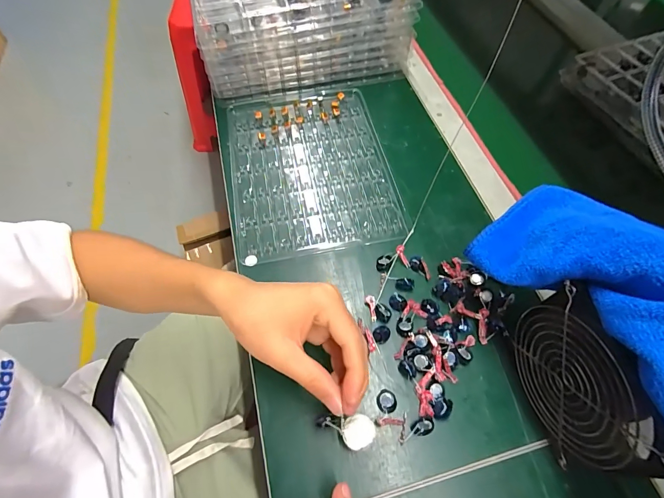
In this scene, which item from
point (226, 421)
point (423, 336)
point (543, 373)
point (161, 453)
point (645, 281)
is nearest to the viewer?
point (645, 281)

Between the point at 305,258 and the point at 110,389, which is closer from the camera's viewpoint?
the point at 305,258

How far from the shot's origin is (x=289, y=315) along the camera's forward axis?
259 millimetres

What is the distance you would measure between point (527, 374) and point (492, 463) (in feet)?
0.263

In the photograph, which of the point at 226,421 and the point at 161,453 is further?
the point at 226,421

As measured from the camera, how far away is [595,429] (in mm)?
241

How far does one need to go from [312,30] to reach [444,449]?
50.0 cm

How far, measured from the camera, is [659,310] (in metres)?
0.184

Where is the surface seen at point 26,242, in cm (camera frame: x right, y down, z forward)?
(-27.4, -0.6, 30.9)

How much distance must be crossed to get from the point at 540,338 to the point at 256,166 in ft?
1.174

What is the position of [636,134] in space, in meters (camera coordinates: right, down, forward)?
(0.423, -0.159, 0.481)

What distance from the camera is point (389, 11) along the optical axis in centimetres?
46.3

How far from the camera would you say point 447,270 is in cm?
36.5

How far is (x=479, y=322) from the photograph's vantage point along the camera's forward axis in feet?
1.109

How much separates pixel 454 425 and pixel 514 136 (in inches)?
21.92

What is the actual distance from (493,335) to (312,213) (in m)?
0.232

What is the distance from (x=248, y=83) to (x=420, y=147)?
0.260 meters

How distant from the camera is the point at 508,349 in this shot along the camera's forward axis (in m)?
0.334

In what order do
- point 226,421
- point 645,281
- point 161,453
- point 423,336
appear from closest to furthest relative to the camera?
point 645,281 < point 423,336 < point 161,453 < point 226,421

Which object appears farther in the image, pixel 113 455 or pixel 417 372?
pixel 113 455

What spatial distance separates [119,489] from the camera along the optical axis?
38.1 cm

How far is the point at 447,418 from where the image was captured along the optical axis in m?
0.302

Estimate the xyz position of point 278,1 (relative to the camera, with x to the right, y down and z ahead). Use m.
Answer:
(-0.069, -0.318, 0.445)
